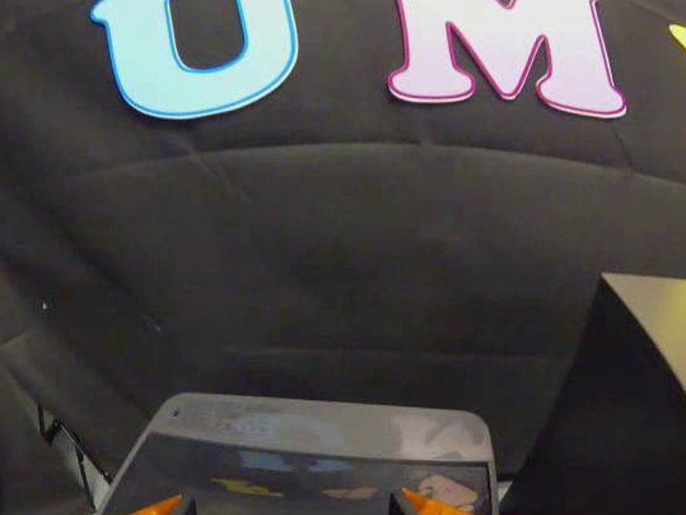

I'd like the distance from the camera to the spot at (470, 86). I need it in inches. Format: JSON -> {"answer_in": 19.8}
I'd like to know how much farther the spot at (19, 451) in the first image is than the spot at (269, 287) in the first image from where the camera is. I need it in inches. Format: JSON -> {"answer_in": 4.1}
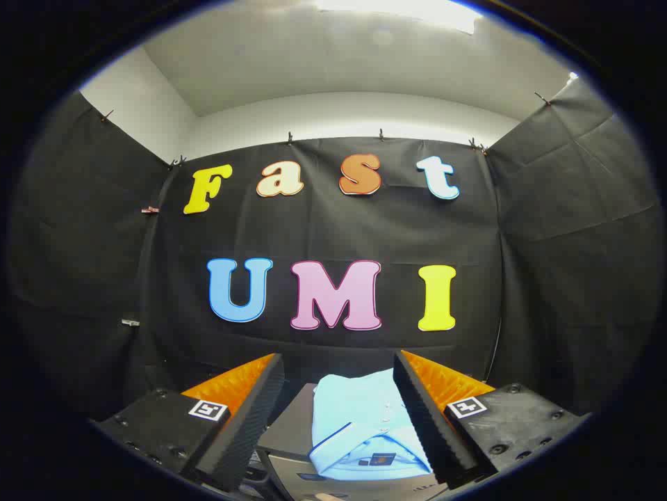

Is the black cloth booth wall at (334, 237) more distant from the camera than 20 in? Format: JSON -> {"answer": true}
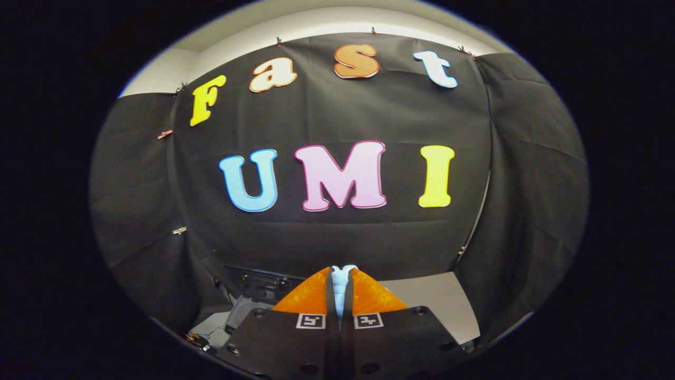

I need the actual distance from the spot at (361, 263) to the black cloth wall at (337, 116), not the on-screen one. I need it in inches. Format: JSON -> {"answer_in": 30.2}
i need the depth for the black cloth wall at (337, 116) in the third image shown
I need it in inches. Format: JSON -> {"answer_in": 23.4}
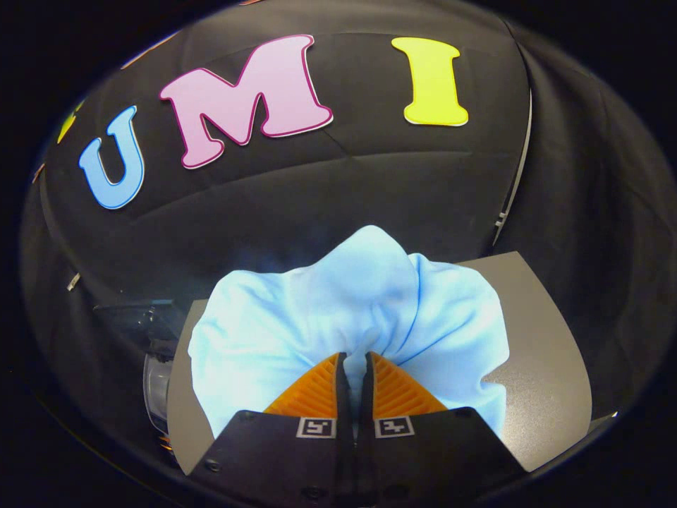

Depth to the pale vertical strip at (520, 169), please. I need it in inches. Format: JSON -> {"answer_in": 17.5}
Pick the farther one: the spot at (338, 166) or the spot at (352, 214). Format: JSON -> {"answer": "spot at (352, 214)"}
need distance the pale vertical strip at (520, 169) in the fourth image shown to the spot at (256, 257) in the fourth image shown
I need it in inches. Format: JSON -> {"answer_in": 31.2}
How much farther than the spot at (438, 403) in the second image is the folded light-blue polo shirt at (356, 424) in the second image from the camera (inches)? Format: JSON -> {"answer_in": 8.4}
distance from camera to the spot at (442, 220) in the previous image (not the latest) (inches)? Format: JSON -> {"answer_in": 27.4}
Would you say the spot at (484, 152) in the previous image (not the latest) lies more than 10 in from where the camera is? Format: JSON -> {"answer": true}
